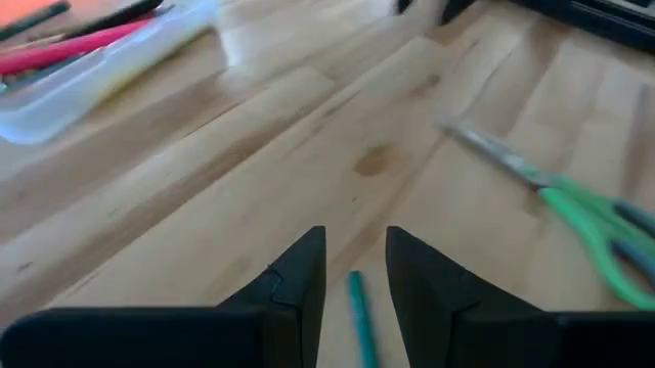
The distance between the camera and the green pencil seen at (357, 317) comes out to 6.6 in.
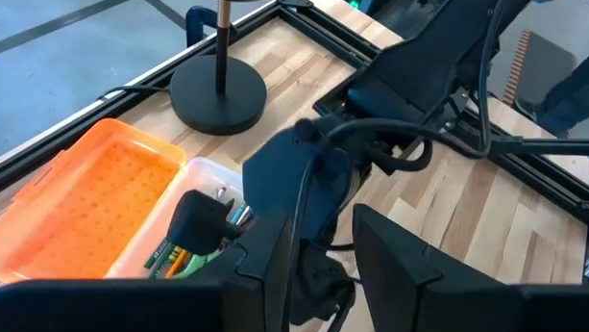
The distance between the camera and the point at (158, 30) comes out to 69.5 in.
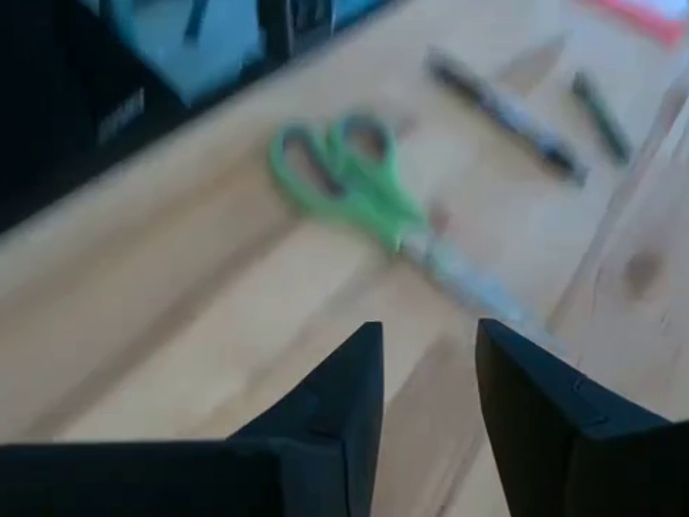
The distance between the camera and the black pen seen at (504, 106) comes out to 12.2 in.
